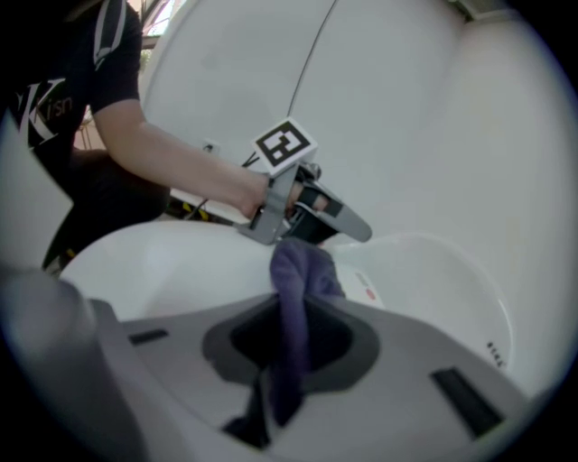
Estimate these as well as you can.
Estimate how far from the lens the cloth located at x=302, y=271 is. Tell me briefly. Answer: The cloth located at x=302, y=271 sits about 0.109 m away.
Need depth of point x=355, y=180 from the camera. Tell me briefly. Answer: Roughly 0.633 m.
Distance of point x=340, y=173 from the lens? Tell me briefly. Answer: It's roughly 0.620 m from the lens.
